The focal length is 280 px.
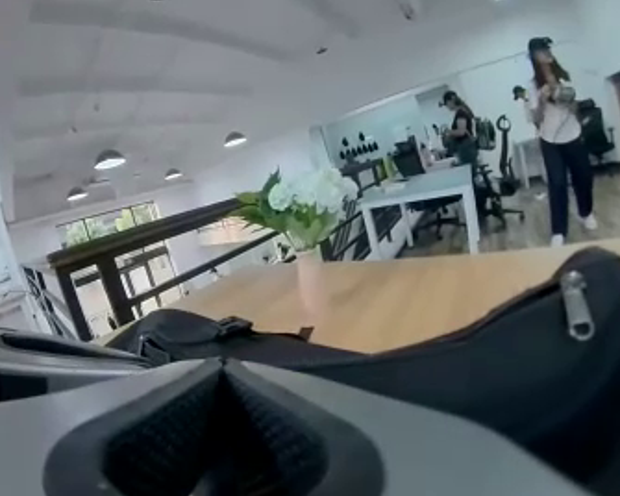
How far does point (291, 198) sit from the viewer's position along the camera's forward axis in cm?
46.0

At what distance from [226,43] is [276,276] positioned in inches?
176.93

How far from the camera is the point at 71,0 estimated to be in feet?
5.103

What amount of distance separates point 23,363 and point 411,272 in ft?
2.206

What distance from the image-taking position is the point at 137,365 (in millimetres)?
121

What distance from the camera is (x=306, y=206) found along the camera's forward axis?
461 millimetres

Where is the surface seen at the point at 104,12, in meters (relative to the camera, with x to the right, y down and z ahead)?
(-2.133, -2.750, 1.965)

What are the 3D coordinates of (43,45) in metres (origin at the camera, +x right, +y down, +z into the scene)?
(-3.007, -2.500, 1.836)

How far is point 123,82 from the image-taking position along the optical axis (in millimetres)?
3380

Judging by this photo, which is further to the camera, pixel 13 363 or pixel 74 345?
pixel 74 345

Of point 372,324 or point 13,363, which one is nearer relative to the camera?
point 13,363

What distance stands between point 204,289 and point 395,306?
60.7 centimetres

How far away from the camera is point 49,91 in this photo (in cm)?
257.1

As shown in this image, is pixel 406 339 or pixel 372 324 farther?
pixel 372 324

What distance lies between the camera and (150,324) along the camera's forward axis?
0.867 feet

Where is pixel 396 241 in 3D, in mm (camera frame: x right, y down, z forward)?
(943, -64, 3136)

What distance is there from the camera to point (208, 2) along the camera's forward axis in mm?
2624

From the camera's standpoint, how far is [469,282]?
1.756 ft

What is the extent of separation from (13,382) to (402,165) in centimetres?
371.9

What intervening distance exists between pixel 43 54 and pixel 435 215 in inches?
211.58

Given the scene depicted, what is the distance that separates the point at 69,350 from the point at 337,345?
1.261 feet

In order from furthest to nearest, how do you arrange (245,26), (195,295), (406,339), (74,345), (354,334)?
1. (245,26)
2. (195,295)
3. (354,334)
4. (406,339)
5. (74,345)

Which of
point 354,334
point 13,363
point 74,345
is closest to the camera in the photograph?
point 13,363
